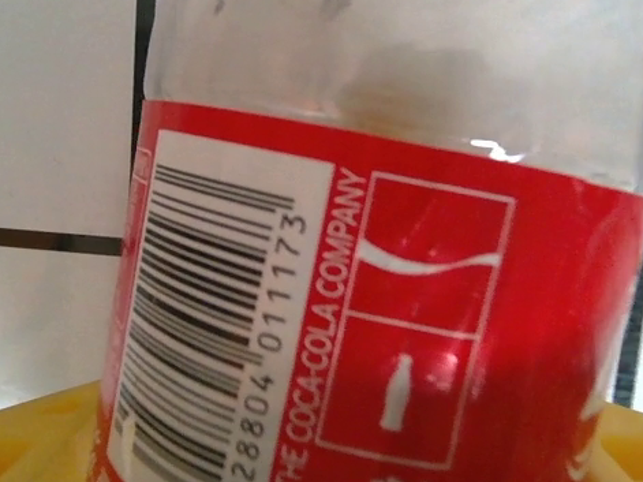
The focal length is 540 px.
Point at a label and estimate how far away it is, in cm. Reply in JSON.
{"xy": [367, 325], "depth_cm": 5.1}
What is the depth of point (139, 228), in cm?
6.2
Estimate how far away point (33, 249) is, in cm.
11.2
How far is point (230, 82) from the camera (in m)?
0.102
